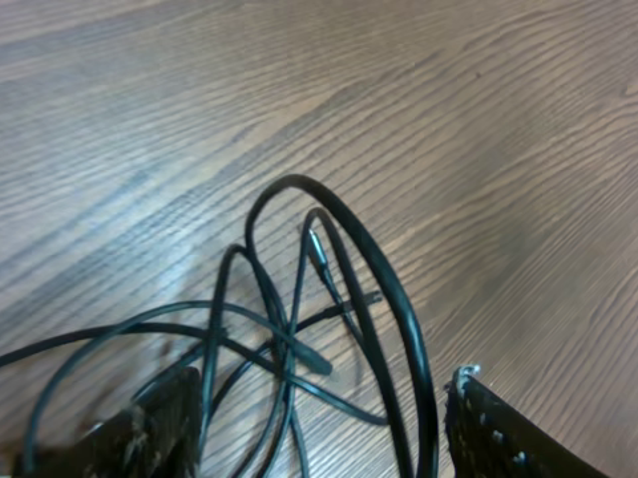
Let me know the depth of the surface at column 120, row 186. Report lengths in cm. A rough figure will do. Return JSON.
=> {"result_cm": 26}
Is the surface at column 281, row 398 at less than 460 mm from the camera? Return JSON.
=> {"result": true}
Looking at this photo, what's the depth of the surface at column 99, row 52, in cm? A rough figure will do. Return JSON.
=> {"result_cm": 26}
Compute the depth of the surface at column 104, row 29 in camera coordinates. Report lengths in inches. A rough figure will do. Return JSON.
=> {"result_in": 11}
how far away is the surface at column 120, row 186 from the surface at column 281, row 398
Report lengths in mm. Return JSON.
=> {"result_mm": 162}
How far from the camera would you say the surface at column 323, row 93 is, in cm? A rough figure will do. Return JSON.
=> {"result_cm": 32}
